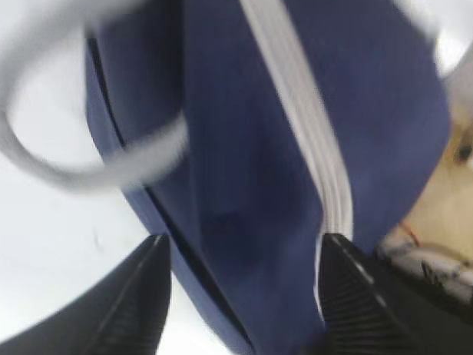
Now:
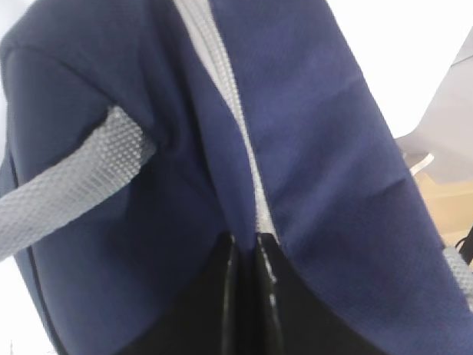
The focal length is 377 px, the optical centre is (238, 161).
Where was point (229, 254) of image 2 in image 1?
on the gripper
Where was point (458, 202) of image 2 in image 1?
out of view
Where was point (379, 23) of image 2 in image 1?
out of view
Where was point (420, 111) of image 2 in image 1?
[460, 53]
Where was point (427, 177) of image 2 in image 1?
out of view
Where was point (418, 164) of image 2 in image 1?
out of view
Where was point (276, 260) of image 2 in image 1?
on the gripper
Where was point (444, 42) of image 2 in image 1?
out of view
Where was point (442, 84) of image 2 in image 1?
out of view
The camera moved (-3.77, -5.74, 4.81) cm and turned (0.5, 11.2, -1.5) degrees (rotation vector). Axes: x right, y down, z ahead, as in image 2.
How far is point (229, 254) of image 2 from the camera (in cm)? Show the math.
Same point in image 1: it moves with the camera, so can't triangulate
Estimated depth: about 10.0 cm
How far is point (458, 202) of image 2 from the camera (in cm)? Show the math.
Same point in image 1: out of view, so can't triangulate
Estimated depth: about 149.7 cm
